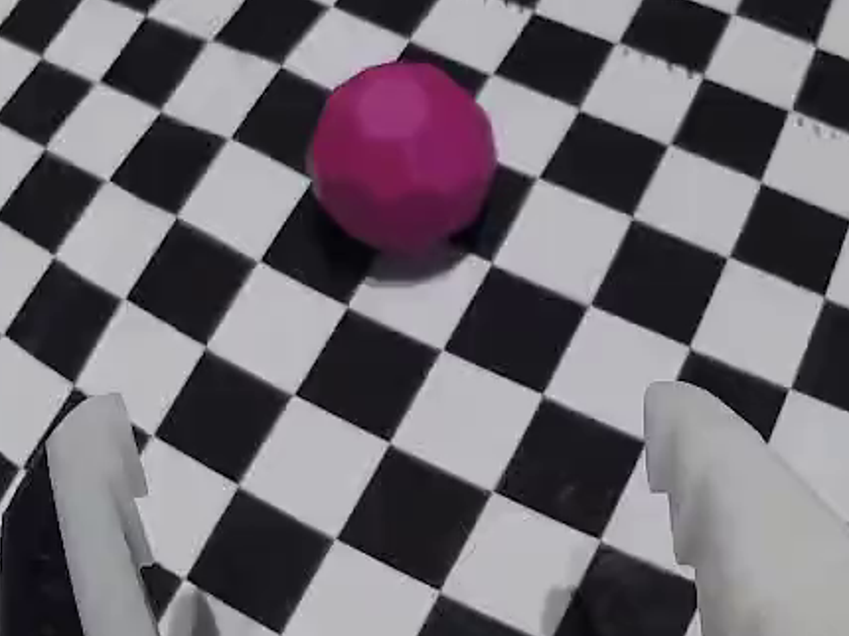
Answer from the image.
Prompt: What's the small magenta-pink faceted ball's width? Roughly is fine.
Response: 0.03 metres

